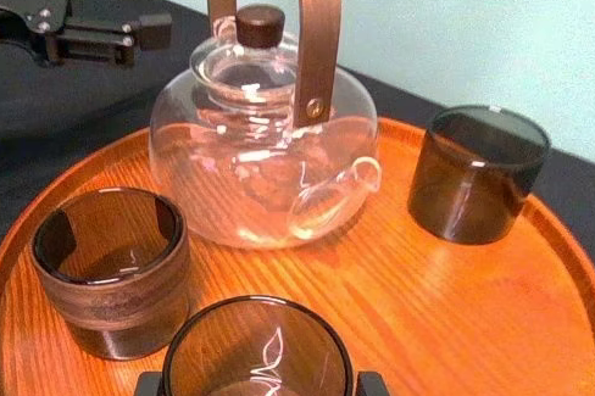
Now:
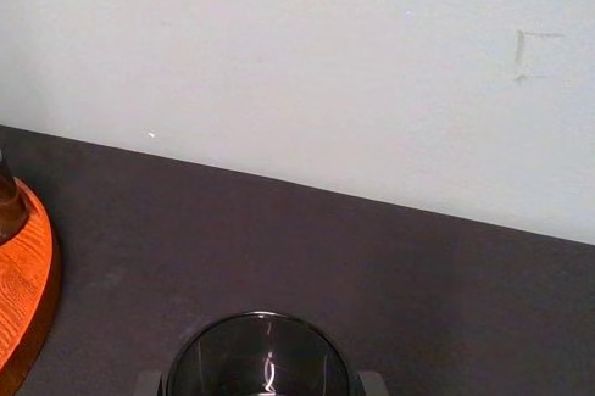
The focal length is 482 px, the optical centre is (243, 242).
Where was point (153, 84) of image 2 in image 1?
out of view
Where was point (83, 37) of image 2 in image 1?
out of view
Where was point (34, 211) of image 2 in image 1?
[519, 210]
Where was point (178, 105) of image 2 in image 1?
out of view
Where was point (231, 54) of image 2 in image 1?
out of view
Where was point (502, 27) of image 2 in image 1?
out of view
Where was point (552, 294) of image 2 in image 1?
out of view
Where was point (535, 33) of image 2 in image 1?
out of view
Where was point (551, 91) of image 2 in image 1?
out of view
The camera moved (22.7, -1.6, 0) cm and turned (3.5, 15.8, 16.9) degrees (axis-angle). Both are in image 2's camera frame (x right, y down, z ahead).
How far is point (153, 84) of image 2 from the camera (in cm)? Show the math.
Match in image 1: out of view, so can't triangulate
Depth by eye ≈ 37.6 cm
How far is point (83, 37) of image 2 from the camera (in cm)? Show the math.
Match in image 1: out of view, so can't triangulate
Depth by eye ≈ 37.6 cm
